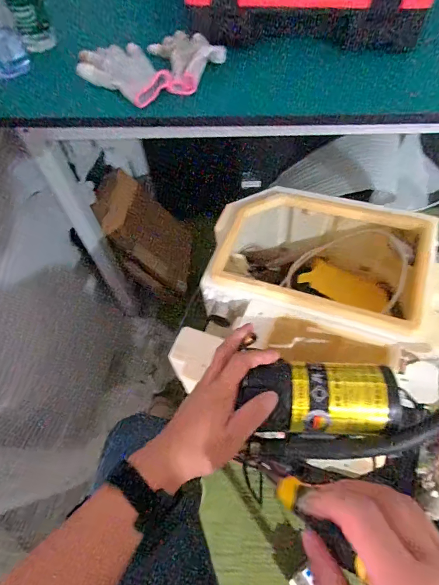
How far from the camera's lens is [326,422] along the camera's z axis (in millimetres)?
360

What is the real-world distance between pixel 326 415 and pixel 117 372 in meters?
0.67

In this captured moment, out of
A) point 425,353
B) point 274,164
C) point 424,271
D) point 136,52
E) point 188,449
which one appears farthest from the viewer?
point 274,164

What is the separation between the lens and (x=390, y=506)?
0.21 metres

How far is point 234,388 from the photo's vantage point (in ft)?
1.19

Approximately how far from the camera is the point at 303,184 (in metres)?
1.21

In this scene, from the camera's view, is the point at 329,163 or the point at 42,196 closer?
the point at 42,196

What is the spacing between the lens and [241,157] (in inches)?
50.34

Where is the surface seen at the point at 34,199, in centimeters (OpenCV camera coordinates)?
(-38.7, -19.3, 75.5)

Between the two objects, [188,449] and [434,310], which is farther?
[434,310]

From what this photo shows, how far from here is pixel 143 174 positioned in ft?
4.15

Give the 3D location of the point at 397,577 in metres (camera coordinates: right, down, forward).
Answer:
(0.092, 0.147, 0.187)

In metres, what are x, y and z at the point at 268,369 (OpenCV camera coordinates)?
(0.051, 0.081, 0.379)

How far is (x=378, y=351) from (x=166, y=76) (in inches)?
19.80

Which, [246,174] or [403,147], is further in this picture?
[246,174]

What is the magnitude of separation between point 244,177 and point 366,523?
1.23 m

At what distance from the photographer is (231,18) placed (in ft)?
1.88

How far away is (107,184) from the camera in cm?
110.3

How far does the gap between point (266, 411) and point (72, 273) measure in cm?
72.0

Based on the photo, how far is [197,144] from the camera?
1255 mm

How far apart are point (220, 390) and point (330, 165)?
0.99 meters

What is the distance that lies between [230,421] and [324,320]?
0.23 meters

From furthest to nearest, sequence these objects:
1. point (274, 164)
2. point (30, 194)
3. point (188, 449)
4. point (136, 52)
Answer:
point (274, 164)
point (30, 194)
point (136, 52)
point (188, 449)
